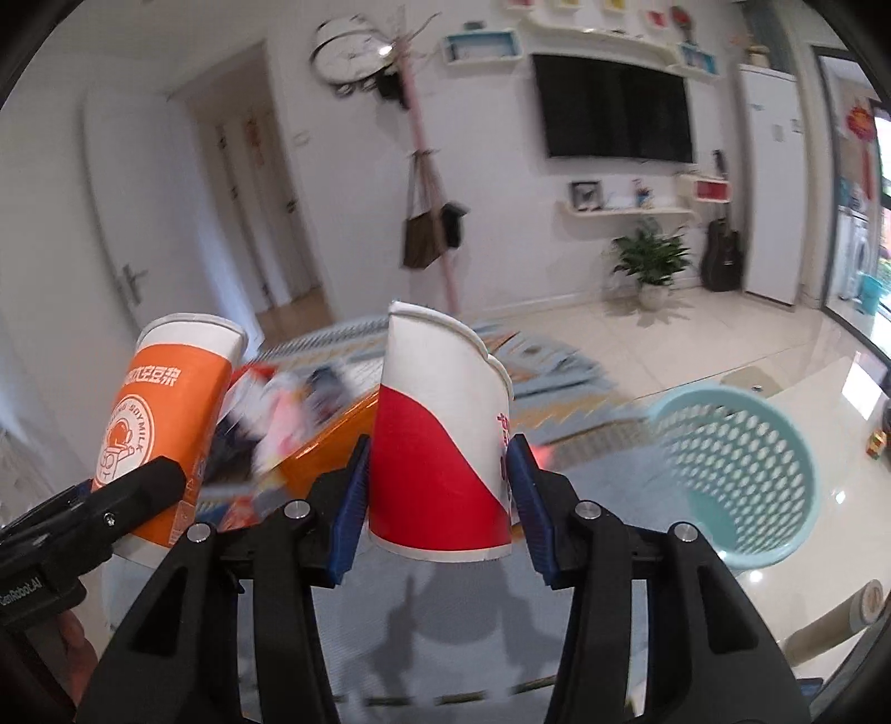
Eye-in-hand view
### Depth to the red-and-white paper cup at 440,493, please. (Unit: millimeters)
About 95 millimeters.

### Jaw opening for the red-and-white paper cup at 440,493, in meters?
About 0.045 meters.

